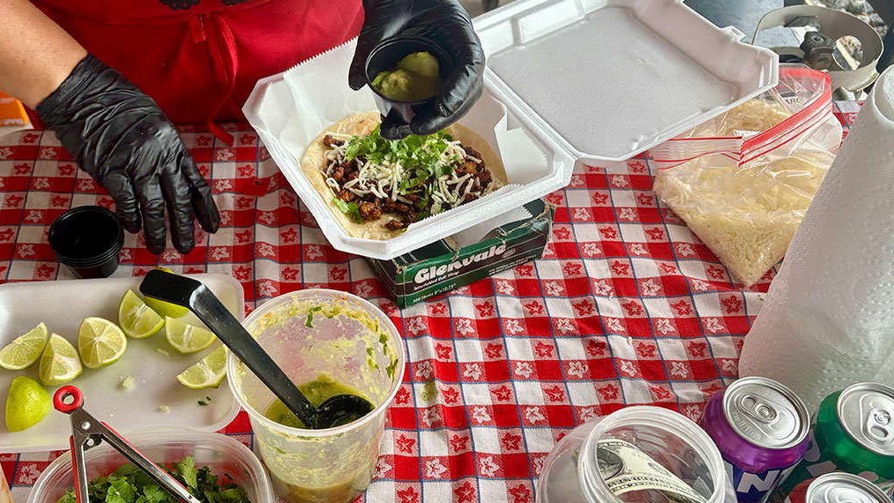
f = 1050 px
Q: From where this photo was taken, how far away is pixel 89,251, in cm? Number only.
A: 85.9
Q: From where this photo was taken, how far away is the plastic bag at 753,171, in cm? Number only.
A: 86.7
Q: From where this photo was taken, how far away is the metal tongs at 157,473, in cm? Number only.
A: 62.8
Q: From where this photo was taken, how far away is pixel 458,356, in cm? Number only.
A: 81.2
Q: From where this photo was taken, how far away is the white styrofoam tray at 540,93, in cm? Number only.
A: 101.9
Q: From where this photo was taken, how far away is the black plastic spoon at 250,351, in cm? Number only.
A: 65.4
